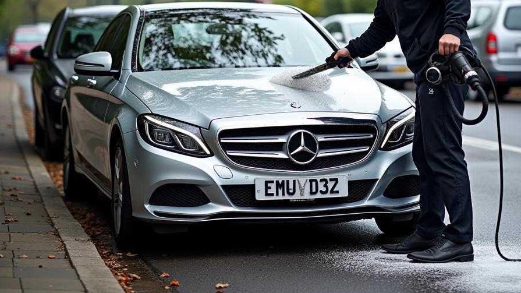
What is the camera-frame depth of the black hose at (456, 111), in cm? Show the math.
Edge pixels: (448, 104), (488, 104)
Actual size across the line of sight ≈ 21.7 cm
Size in the image = 488 − 448 = 40 px
Focal length ≈ 1120 px
Depth = focal length × actual size ÷ size in the image = 1120 × 21.7 ÷ 40 = 607.6 cm
